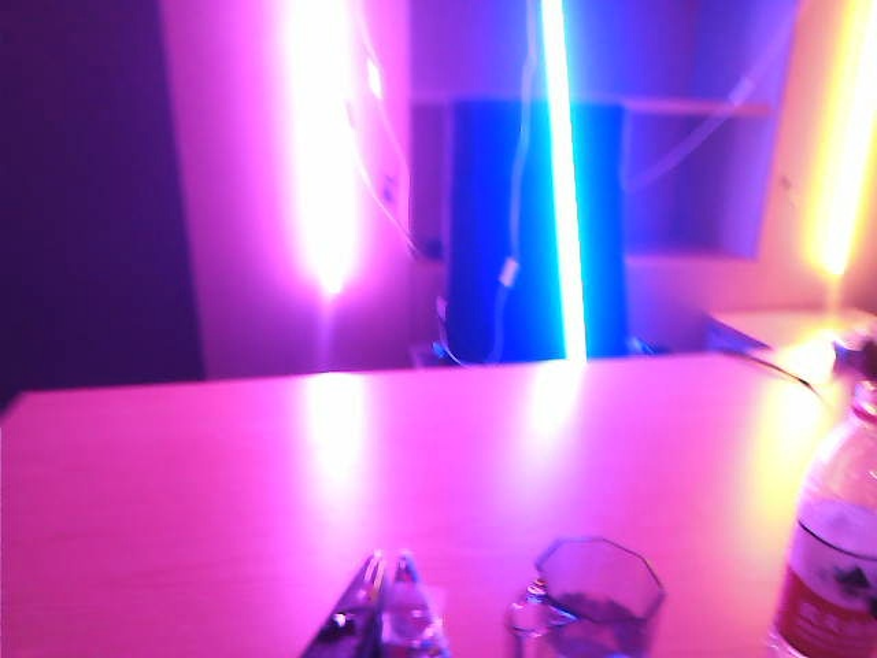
the bottle at (x=826, y=610) horizontal offset from tool tip:
25 centimeters to the right
Image vertical correction to aim the fingers at the bottle at (x=826, y=610):
Down
